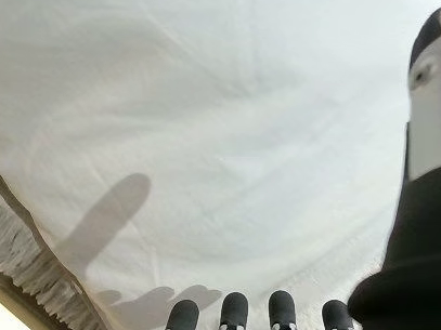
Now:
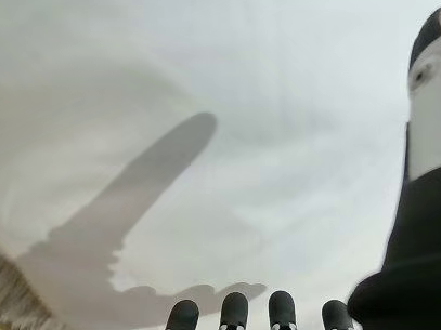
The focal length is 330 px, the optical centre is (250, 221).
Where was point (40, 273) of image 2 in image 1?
[54, 234]
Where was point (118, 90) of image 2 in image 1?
[128, 54]
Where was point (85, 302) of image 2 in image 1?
[93, 263]
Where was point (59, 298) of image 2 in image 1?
[69, 259]
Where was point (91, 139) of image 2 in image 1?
[105, 96]
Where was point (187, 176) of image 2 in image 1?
[185, 134]
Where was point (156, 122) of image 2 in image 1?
[159, 83]
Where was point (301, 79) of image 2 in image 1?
[279, 51]
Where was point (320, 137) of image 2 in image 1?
[297, 101]
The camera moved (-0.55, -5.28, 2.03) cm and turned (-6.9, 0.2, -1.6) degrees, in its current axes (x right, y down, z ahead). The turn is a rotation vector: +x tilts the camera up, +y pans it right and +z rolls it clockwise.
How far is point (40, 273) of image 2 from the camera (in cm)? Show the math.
Same point in image 1: (54, 234)
Lens distortion: small
With the camera's turn undone = (54, 234) rotated by (6.9, -0.2, 1.6) degrees = (52, 189)
Shift in y = 189 - 273 = -84 px
Pixels from centre = 189 - 221 = -32 px
Depth = (focal length * move down - pixels from centre * move ahead) / shift = (330 * (-5.28) - (-32) * 2.03) / (-84) = (-1742.4 - (-64.96)) / (-84) = -1677.44 / (-84) = 20.0 cm
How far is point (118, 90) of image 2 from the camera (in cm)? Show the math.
Same point in image 1: (128, 54)
Lens distortion: small
With the camera's turn undone = (128, 54) rotated by (6.9, -0.2, 1.6) degrees = (123, -3)
Shift in y = -3 - 90 = -93 px
Pixels from centre = -3 - 221 = -224 px
Depth = (focal length * move down - pixels from centre * move ahead) / shift = (330 * (-5.28) - (-224) * 2.03) / (-93) = (-1742.4 - (-454.72)) / (-93) = -1287.68 / (-93) = 13.8 cm
